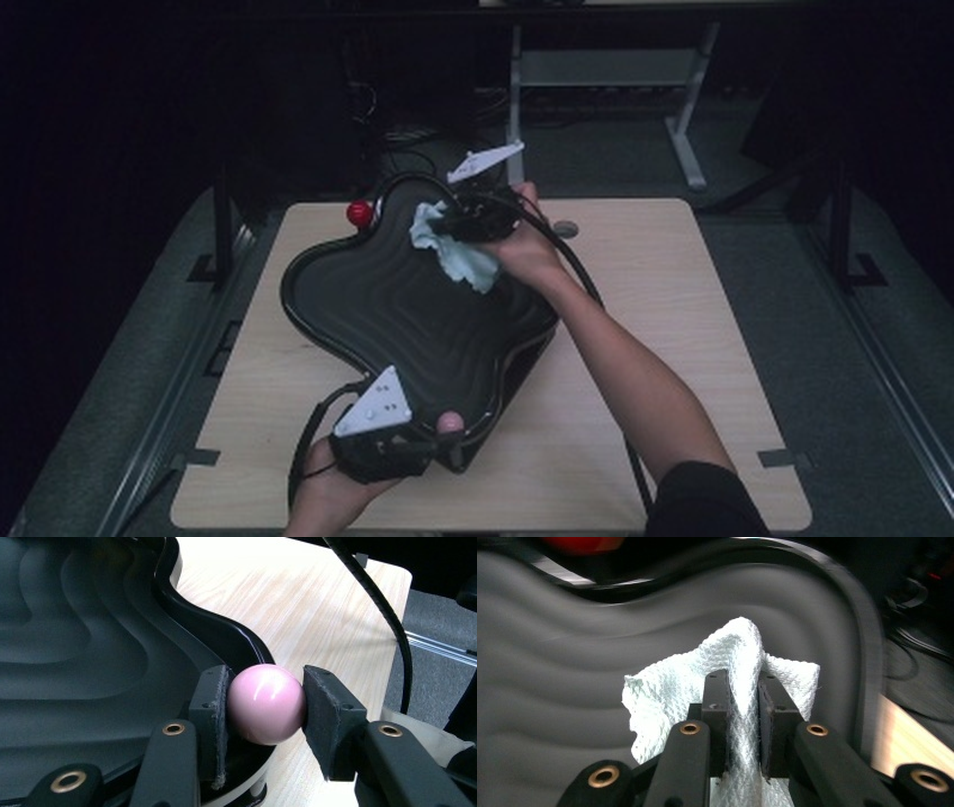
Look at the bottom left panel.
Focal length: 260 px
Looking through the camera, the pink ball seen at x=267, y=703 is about 9.1 cm away.
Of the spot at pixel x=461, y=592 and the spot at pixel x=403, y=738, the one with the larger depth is the spot at pixel x=461, y=592.
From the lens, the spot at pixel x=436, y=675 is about 114.3 cm away.
